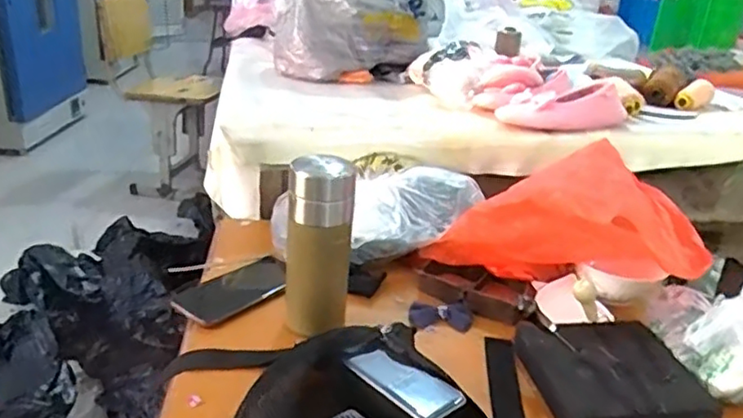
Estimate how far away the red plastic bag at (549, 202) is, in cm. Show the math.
Endpoints: (418, 253), (713, 258)
Real size ≈ 37.0 cm
Apparent size = √((713 − 418)² + (258 − 253)²) = 295 px
Focal length ≈ 630 px
Depth = focal length × real size / apparent size = 630 × 37.0 / 295 = 79.0 cm
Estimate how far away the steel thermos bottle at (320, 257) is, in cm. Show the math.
Endpoints: (322, 154), (317, 335)
Real size ≈ 19.7 cm
Apparent size = √((322 − 317)² + (335 − 154)²) = 181 px
Depth = focal length × real size / apparent size = 630 × 19.7 / 181 = 68.6 cm
